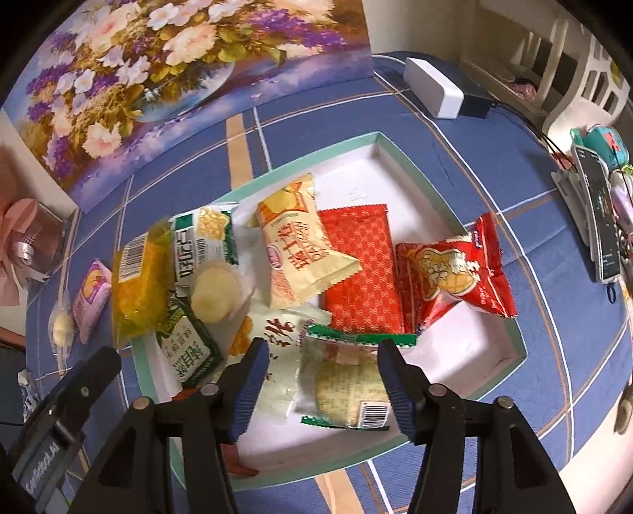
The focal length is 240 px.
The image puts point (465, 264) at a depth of 5 in.
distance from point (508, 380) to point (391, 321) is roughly 5 in
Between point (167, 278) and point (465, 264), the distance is 9 in.
